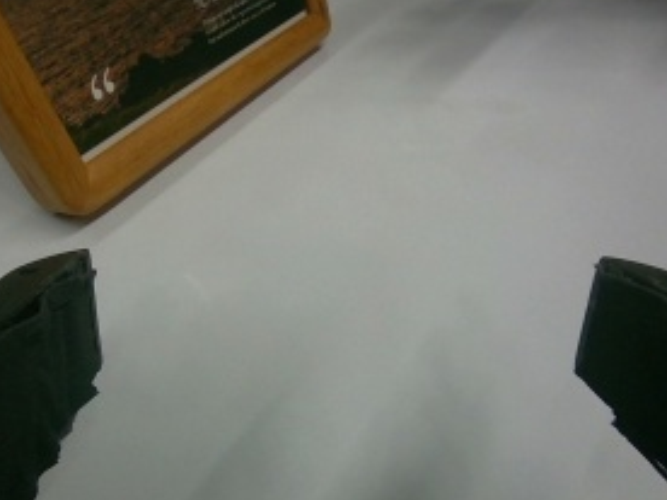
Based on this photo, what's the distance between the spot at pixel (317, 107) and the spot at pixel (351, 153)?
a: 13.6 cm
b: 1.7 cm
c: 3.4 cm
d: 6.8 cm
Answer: c
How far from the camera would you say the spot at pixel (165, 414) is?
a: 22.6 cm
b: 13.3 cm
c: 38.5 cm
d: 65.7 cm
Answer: b
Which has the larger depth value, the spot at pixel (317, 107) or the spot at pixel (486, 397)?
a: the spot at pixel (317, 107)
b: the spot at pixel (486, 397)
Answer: a
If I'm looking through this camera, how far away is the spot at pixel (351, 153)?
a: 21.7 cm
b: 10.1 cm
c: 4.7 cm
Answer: a
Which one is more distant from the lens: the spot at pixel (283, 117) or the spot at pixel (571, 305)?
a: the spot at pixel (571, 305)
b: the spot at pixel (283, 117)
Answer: b
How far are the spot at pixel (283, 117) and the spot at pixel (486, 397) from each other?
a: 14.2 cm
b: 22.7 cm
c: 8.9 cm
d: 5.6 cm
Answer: a
